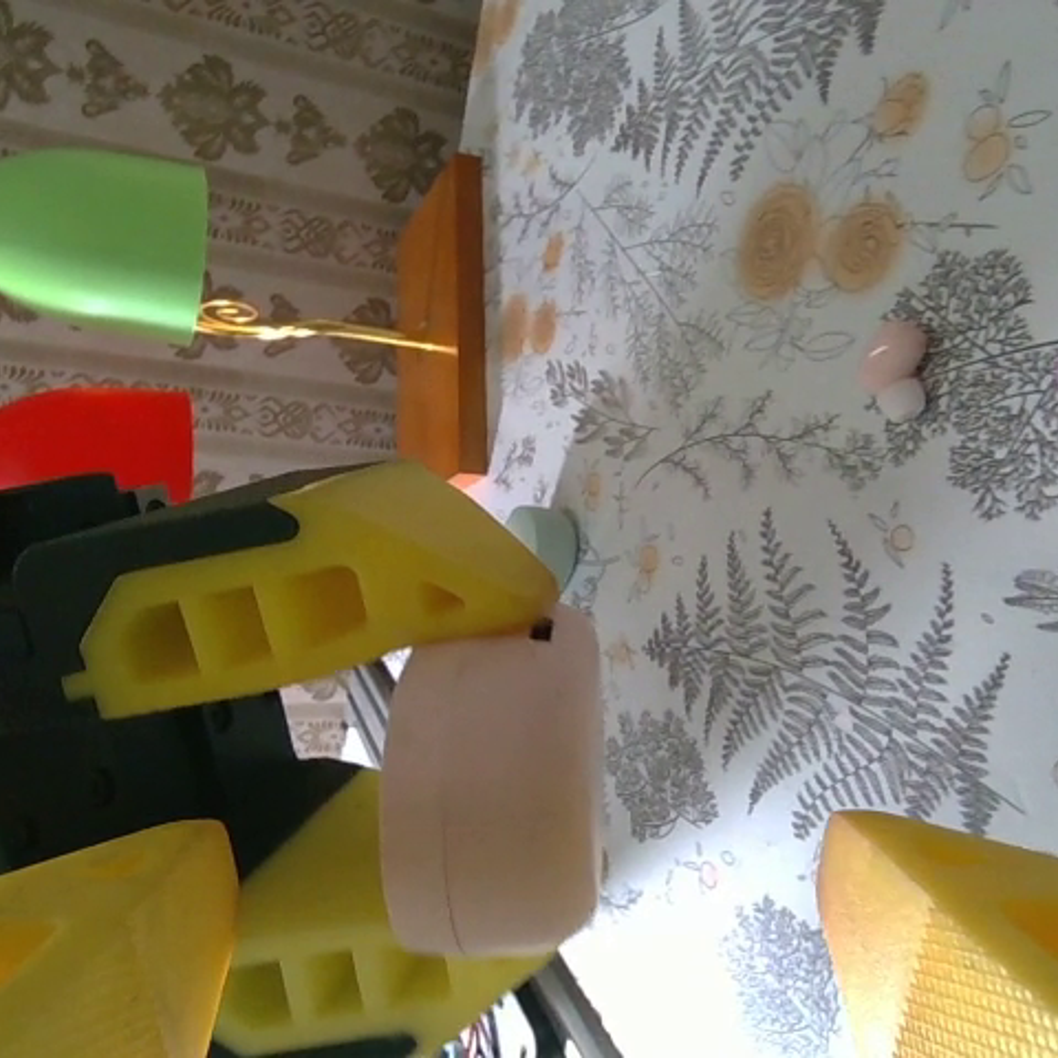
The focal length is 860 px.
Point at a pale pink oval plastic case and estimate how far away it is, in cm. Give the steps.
Pixel: (490, 783)
Endpoints: (491, 640), (491, 955)
Size in pixels = 955 − 640 = 315 px
Actual size ≈ 4.0 cm
Depth = focal length × actual size ÷ size in pixels = 860 × 4.0 ÷ 315 = 10.9 cm
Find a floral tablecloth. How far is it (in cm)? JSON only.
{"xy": [801, 574], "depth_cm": 27.6}
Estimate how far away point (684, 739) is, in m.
0.326
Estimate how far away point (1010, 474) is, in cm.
21.2
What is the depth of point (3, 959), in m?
0.072
